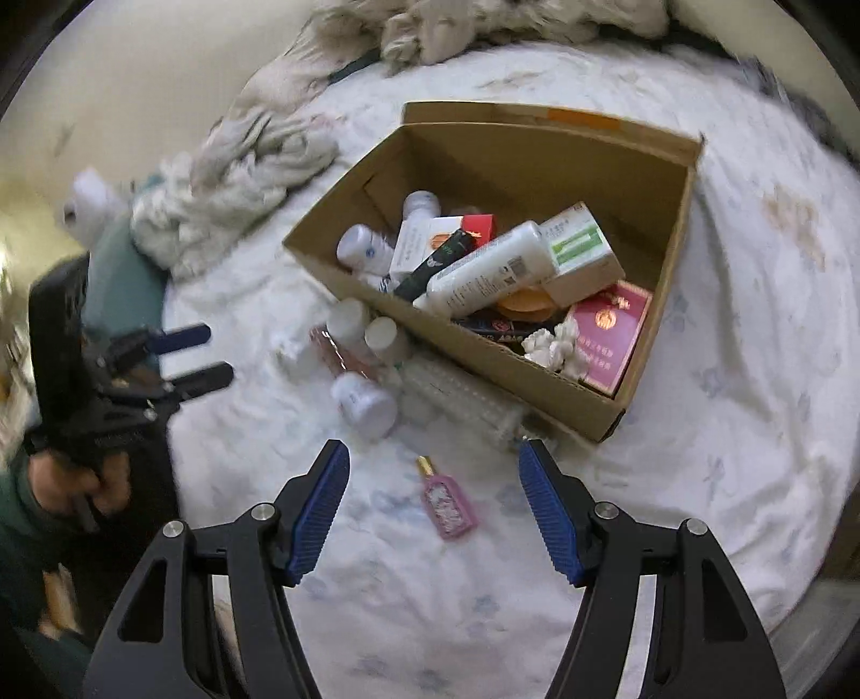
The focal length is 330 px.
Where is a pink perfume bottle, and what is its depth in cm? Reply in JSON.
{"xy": [446, 503], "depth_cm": 20.4}
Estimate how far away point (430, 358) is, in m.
0.238
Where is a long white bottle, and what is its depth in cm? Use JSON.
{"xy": [515, 261], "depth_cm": 19.7}
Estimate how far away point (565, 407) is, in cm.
16.3
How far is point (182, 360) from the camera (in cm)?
39.3
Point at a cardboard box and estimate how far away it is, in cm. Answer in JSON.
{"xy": [586, 263], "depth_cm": 19.3}
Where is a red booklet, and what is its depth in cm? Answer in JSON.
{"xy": [610, 319], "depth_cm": 20.6}
